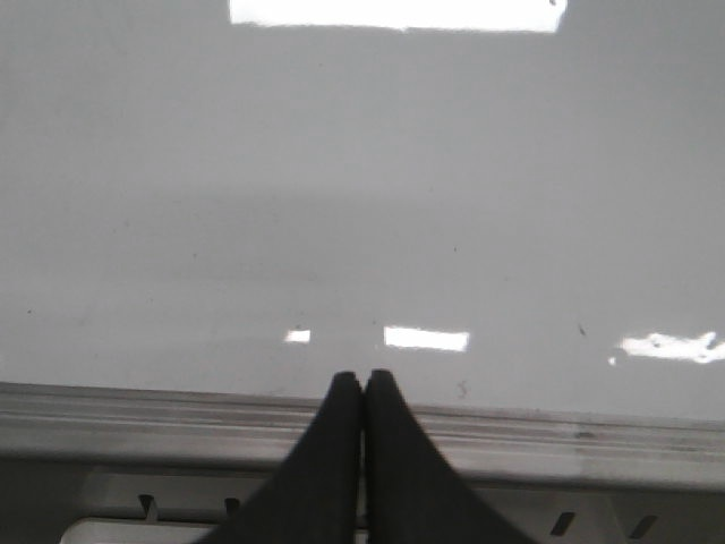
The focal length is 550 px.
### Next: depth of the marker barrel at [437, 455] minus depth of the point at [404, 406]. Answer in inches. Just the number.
No marker barrel in this image.

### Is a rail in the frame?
Yes.

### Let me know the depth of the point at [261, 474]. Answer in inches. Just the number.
6.2

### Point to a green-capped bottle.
Can't see any green-capped bottle.

